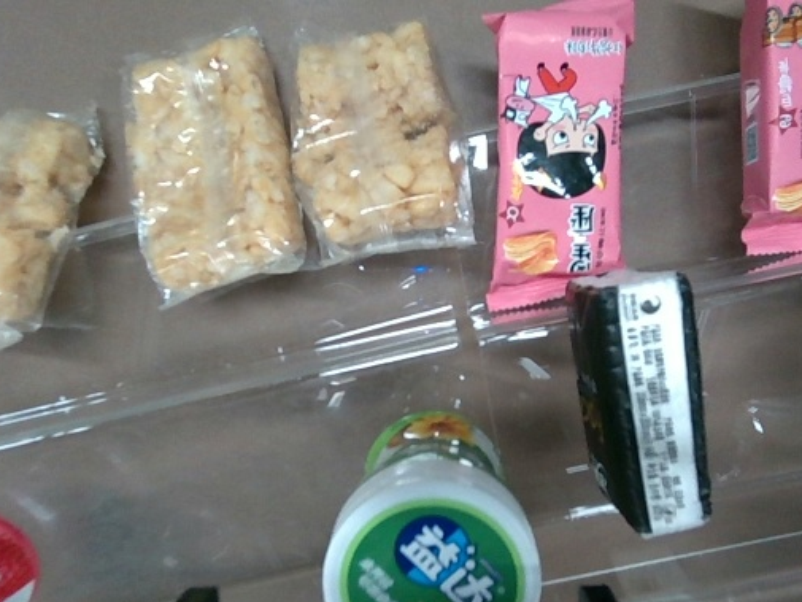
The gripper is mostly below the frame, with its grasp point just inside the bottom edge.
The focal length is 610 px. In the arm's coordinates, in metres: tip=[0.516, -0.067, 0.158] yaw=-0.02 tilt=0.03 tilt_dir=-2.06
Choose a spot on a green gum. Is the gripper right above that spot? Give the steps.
Green gum: pixel (432, 556)
Where the gripper would land: (405, 592)
Error right in the picture ≈ 0.008 m
Error up in the picture ≈ 0.012 m
Picture right, in the arm's axes = (cos(yaw), sin(yaw)) = (cos(-0.02), sin(-0.02)) = (1.000, -0.020)
Picture up, in the arm's axes = (-sin(yaw), cos(yaw)) = (0.020, 1.000)
Move = error right · picture right + error up · picture up = 0.008 · (1.000, -0.020) + 0.012 · (0.020, 1.000) = (0.008, 0.012) m
New position = tip + move = (0.516, -0.067) + (0.008, 0.012) = (0.524, -0.055) m
Length of the move = √(0.008² + 0.012²) = 0.014 m
Lined up (within 0.02 m)? 0.014 < 0.02, so yes
